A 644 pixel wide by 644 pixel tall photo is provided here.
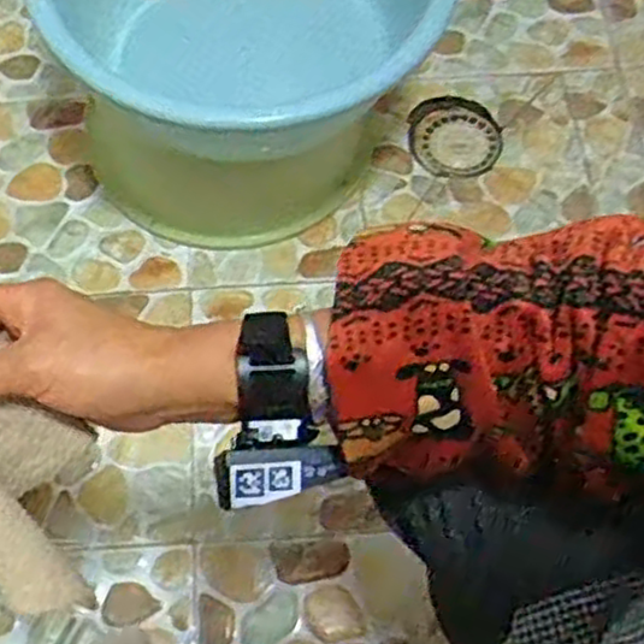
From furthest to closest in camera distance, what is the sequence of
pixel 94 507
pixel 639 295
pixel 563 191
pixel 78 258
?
pixel 563 191 → pixel 78 258 → pixel 94 507 → pixel 639 295

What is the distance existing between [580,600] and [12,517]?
0.301m

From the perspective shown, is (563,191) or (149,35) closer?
(149,35)

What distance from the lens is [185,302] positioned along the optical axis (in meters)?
0.991

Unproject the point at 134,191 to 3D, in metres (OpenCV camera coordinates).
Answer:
(-0.228, -0.158, 1.014)

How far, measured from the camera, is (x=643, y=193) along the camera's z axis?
1.087 metres

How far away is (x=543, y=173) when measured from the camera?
1114 mm

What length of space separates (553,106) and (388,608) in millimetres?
680

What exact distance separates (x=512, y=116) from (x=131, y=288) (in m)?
0.554

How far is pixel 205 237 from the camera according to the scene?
1.020 metres

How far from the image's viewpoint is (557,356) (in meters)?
0.408

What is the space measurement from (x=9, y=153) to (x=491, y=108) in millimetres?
637

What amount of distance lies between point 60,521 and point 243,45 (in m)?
0.581

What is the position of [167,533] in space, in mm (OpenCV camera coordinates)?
(-163, 223, 902)

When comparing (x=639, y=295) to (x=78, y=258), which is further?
(x=78, y=258)

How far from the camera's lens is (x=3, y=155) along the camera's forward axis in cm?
105.1

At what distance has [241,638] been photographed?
0.854m

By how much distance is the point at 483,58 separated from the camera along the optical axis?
1.161 meters

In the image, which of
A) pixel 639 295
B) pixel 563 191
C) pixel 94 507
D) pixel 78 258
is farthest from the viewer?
pixel 563 191

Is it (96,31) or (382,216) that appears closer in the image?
(96,31)

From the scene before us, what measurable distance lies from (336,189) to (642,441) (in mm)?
709

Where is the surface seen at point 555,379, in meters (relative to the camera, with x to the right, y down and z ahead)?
(0.110, 0.027, 0.411)

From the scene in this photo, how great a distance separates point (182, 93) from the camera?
1.008 meters
